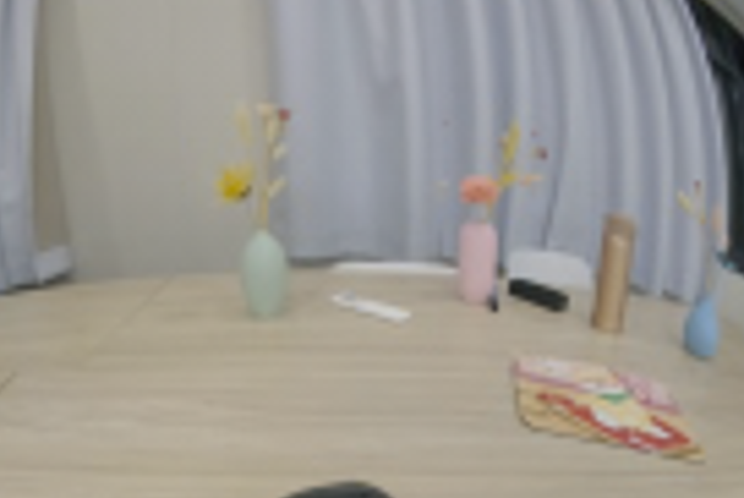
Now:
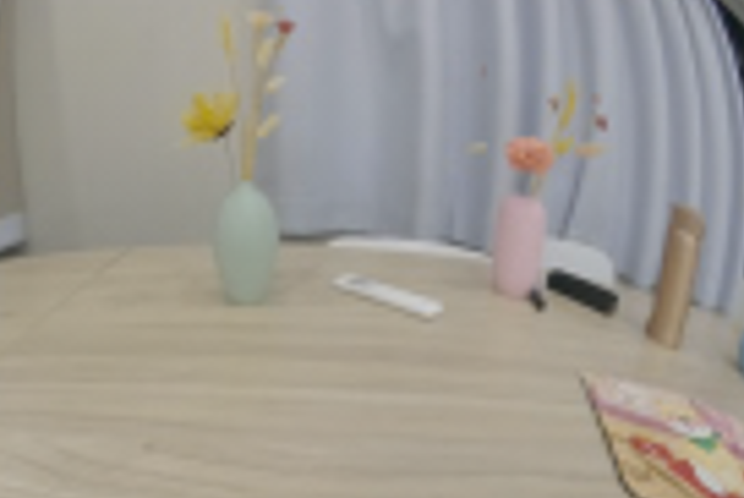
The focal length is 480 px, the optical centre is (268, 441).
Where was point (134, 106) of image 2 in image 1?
[162, 151]
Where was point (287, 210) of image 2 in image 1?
[298, 242]
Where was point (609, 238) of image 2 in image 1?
[586, 244]
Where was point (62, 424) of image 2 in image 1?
[148, 394]
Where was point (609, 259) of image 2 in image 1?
[587, 264]
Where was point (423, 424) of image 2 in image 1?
[381, 387]
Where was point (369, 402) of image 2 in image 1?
[347, 376]
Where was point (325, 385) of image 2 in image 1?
[319, 368]
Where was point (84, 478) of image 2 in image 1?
[169, 421]
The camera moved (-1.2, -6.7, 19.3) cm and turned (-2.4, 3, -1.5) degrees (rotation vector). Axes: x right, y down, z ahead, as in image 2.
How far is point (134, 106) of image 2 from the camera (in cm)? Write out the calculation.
Match in image 1: (162, 151)
Lens distortion: too large to triangulate
Depth ≈ 94.2 cm
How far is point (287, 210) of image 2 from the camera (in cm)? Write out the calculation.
Match in image 1: (298, 242)
Lens distortion: too large to triangulate
Depth ≈ 105.3 cm
